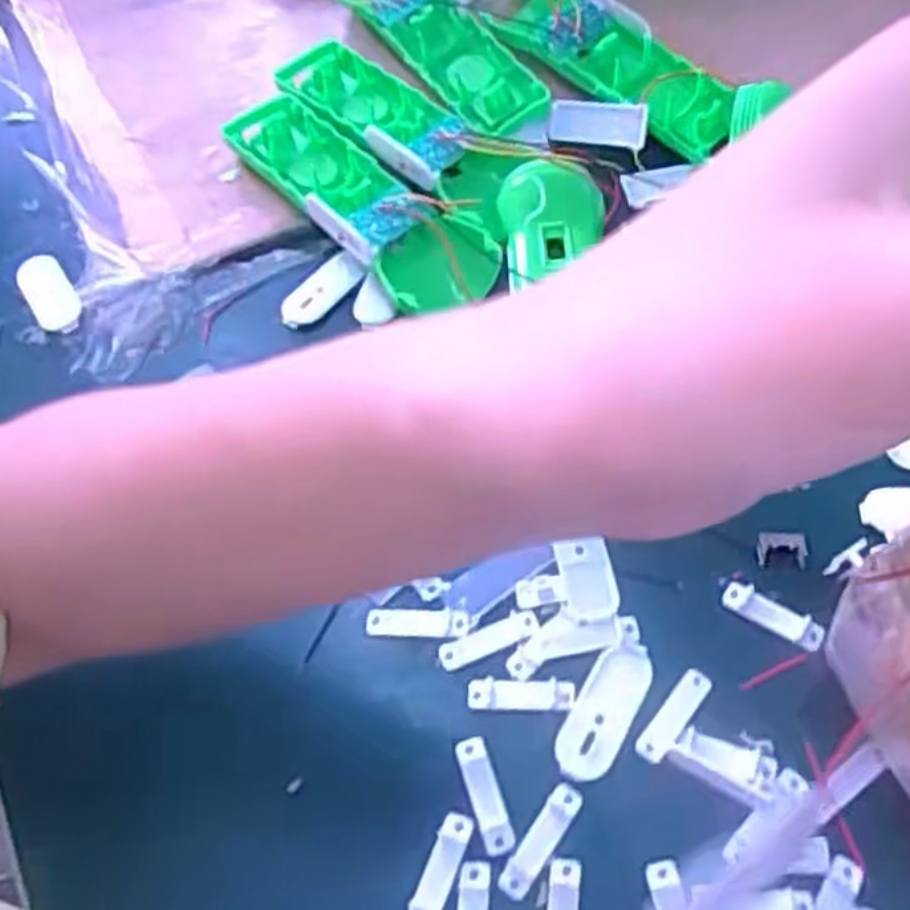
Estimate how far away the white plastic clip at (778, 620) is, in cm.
36.5
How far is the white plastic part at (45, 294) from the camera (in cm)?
46.9
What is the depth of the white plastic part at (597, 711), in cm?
34.8
